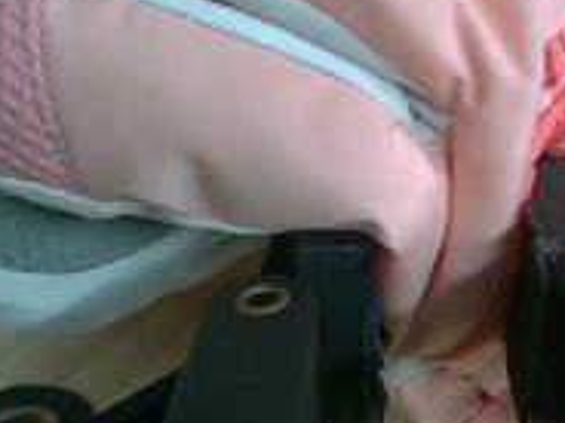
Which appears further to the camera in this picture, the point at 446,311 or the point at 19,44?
the point at 446,311

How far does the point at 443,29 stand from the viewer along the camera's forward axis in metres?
0.072

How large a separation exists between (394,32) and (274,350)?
36mm

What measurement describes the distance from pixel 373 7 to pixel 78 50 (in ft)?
0.101

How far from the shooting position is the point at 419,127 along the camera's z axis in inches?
3.11

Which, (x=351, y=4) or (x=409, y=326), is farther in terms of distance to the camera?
(x=409, y=326)

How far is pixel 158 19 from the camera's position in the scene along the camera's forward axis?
7.0 centimetres

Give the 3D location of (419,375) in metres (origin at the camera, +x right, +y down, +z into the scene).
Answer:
(0.023, 0.027, 0.111)

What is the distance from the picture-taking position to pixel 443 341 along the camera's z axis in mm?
97

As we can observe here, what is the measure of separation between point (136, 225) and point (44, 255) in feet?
0.035

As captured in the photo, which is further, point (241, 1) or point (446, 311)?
point (446, 311)

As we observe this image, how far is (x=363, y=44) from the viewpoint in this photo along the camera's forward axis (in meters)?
0.074

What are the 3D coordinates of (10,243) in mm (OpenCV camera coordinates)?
(-30, 3, 79)

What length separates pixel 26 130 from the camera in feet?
0.234

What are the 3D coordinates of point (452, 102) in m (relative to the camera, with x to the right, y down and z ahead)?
(0.020, -0.013, 0.076)

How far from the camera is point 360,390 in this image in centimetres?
8.3

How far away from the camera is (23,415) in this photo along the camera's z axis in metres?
0.063

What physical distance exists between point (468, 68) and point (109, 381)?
0.091 metres

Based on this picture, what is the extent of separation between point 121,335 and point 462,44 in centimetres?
8.7

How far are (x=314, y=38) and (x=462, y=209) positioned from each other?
1.11 inches

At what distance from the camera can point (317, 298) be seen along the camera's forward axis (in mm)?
72
